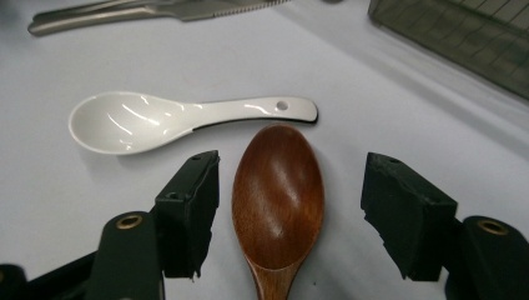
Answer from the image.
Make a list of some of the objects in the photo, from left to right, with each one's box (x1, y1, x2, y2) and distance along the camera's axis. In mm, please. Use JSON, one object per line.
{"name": "white ceramic spoon", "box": [69, 91, 318, 155], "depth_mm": 151}
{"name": "brown wooden spoon", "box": [232, 124, 324, 300], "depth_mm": 122}
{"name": "gray wire basket", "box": [369, 0, 529, 100], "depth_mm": 133}

